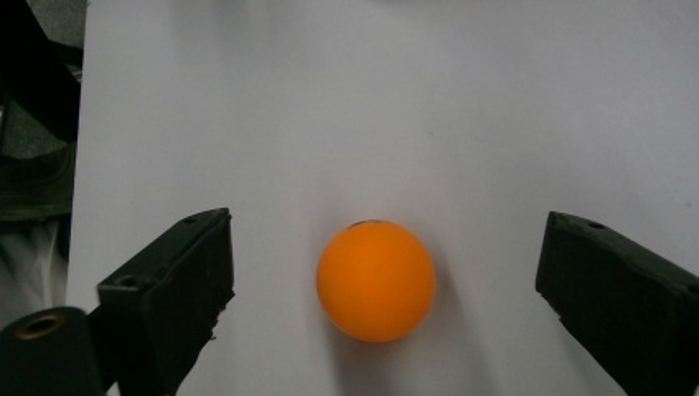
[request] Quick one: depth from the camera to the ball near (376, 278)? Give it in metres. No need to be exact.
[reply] about 0.11 m
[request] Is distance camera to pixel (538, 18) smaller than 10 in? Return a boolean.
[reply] true
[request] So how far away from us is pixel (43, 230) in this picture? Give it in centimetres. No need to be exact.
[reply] about 28 cm
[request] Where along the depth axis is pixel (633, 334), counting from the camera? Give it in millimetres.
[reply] about 66 mm
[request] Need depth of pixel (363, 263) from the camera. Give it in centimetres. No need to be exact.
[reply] about 11 cm
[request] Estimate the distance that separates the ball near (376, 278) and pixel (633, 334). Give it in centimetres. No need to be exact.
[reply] about 6 cm
